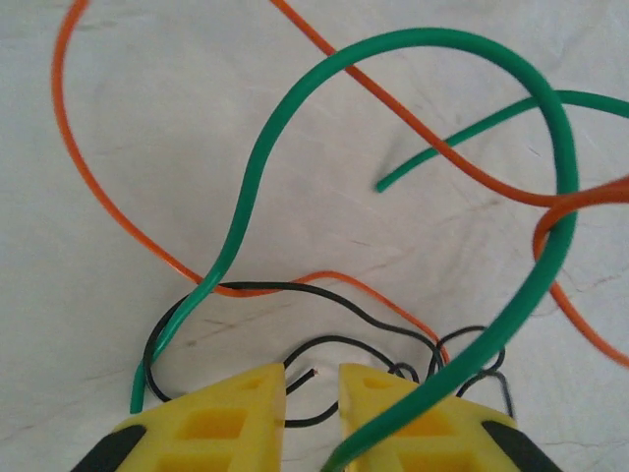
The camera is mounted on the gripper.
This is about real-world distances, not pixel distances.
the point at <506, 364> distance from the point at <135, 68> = 15.4 cm.
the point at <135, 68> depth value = 9.0 cm.
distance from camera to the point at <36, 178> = 8.7 cm.
